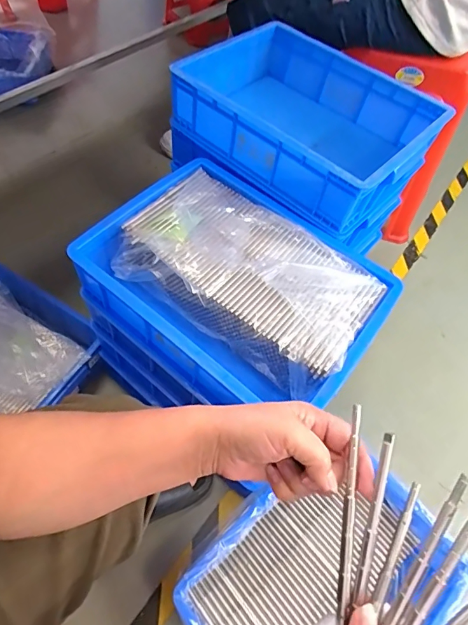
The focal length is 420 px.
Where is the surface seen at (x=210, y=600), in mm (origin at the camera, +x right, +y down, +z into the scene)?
(-39, 455, 696)

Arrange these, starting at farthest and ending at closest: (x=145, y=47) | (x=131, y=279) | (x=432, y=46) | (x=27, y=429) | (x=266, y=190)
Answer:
(x=145, y=47) → (x=432, y=46) → (x=266, y=190) → (x=131, y=279) → (x=27, y=429)

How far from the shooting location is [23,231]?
1.198 metres

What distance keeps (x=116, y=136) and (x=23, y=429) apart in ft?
4.018

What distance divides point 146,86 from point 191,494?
4.672 feet

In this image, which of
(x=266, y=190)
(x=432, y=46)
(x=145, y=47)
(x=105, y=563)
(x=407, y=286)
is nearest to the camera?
(x=105, y=563)

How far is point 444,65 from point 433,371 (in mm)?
692

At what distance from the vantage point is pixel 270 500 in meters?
0.759

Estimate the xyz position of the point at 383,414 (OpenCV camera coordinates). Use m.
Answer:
(0.333, 0.225, 0.973)

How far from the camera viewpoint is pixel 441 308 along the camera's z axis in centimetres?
112.0

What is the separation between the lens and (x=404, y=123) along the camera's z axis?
76.5 cm

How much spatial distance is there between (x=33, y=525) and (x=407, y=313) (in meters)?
0.986

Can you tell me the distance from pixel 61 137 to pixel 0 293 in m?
0.840

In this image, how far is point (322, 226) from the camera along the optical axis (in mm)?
674

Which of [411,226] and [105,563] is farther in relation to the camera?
[411,226]

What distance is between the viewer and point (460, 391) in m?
1.029

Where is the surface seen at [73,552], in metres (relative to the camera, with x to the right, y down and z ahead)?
(-0.147, 0.218, 0.390)

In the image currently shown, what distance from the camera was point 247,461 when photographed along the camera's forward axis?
0.344 meters

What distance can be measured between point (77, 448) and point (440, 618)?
2.217 ft

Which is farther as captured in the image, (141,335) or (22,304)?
(22,304)

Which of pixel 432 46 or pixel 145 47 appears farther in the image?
pixel 145 47

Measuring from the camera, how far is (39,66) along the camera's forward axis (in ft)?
4.499

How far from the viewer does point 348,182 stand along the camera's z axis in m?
0.587
